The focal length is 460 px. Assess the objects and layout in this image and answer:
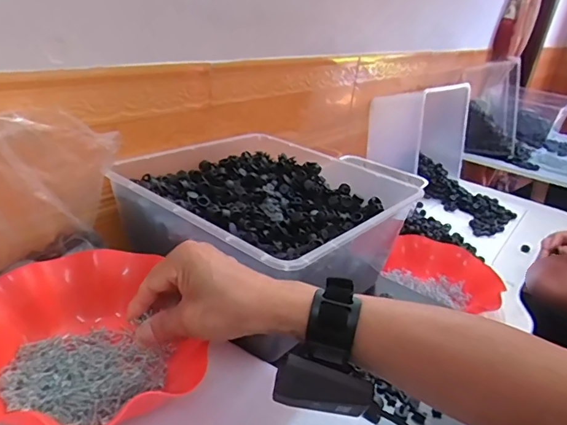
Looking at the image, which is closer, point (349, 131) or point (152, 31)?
point (349, 131)

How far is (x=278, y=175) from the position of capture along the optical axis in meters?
0.686

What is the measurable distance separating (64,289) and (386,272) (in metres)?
0.561

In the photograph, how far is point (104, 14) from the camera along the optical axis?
1625mm

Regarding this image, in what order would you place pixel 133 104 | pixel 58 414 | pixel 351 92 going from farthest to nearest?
1. pixel 351 92
2. pixel 133 104
3. pixel 58 414

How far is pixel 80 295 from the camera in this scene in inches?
18.79

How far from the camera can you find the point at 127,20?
1623 millimetres

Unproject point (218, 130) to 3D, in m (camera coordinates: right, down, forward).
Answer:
(-0.101, -0.128, 0.714)

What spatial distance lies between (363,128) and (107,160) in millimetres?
703

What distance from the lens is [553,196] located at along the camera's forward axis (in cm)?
138.1

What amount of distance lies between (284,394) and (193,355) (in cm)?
11.6

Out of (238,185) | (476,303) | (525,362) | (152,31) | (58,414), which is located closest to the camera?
(525,362)

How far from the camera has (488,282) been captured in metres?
0.780

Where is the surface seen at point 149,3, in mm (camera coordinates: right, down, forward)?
(-463, -721, 1576)

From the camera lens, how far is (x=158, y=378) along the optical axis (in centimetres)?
42.1

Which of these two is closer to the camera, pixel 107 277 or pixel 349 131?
pixel 107 277

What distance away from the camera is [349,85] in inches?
39.60

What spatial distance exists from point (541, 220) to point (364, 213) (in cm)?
93.8

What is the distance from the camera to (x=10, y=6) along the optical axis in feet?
5.745

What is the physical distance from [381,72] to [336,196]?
55.3 cm

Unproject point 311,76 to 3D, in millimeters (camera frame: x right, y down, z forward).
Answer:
(50, -248, 840)

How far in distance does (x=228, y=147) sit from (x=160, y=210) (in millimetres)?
243
